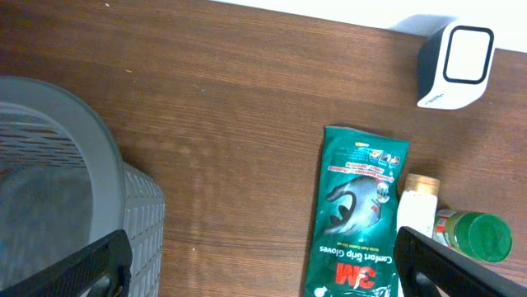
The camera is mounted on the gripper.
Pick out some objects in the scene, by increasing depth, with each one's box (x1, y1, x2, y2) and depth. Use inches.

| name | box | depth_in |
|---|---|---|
| green cylindrical can | [432, 210, 512, 262] | 14.4 |
| gray plastic basket | [0, 77, 165, 297] | 15.7 |
| white bottle | [397, 173, 441, 297] | 16.3 |

